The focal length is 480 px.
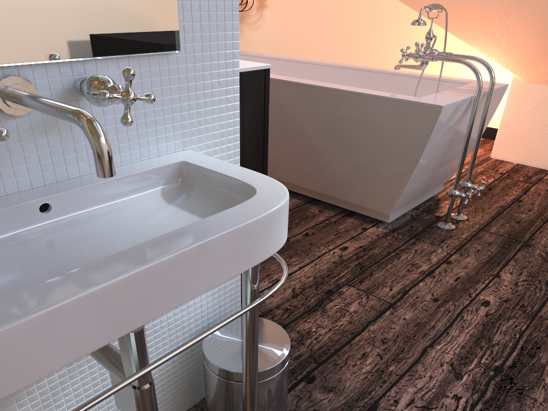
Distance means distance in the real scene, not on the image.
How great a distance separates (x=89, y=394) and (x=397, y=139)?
1.62 m

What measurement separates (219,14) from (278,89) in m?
1.56

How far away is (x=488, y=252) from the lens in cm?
221

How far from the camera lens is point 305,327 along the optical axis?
1.68 metres

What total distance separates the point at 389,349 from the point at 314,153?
1191 millimetres

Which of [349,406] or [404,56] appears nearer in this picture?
[349,406]

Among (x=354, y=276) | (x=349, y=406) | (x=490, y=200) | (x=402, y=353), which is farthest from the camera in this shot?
(x=490, y=200)

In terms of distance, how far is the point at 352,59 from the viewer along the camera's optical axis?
4703mm

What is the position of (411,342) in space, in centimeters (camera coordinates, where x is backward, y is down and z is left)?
(-162, 47, -47)

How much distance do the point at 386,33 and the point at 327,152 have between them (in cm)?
246

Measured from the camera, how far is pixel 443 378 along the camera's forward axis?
147 cm

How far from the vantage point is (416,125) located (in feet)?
6.77

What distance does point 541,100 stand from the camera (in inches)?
127

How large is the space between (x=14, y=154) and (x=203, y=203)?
1.01ft

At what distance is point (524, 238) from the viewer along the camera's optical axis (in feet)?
7.71

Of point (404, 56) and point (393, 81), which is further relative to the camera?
point (393, 81)

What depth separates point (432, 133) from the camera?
203 cm

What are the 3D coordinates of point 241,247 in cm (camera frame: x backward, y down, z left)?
(-69, 6, 5)

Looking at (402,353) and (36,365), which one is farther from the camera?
(402,353)

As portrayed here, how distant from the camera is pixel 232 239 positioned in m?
0.67

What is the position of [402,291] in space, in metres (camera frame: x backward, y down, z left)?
(-1.90, 0.34, -0.51)

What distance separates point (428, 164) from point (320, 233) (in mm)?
595

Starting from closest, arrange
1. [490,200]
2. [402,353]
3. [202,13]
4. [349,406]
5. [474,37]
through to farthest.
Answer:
1. [202,13]
2. [349,406]
3. [402,353]
4. [490,200]
5. [474,37]
